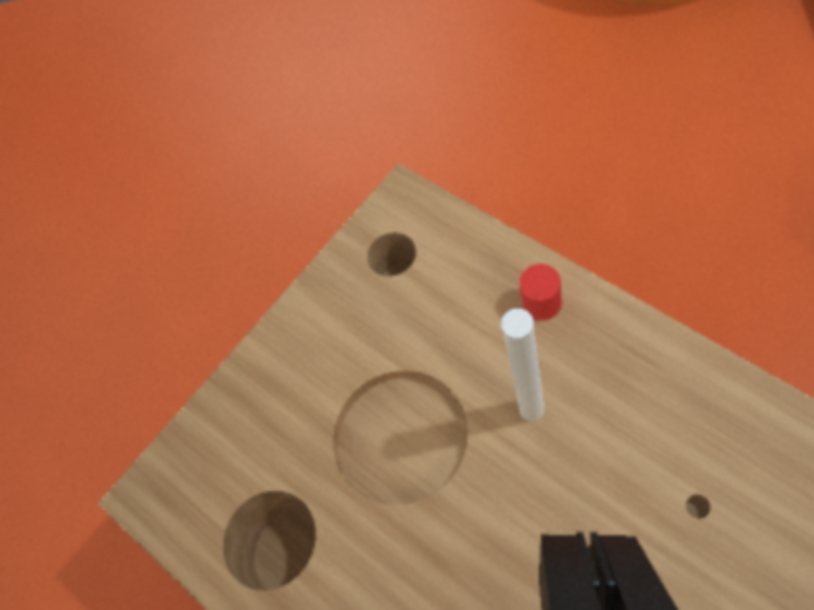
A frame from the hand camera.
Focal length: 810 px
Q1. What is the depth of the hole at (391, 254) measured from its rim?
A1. about 0.02m

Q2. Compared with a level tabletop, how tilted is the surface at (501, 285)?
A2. about 0 deg

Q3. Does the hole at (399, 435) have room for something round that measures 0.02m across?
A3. yes

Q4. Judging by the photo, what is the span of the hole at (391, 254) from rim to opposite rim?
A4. about 0.02m

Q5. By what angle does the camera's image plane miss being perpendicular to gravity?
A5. about 28 deg

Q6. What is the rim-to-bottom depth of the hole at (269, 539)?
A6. about 0.03m

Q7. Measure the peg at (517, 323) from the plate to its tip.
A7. about 0.06m

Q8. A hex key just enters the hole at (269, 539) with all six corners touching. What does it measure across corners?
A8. about 0.03m

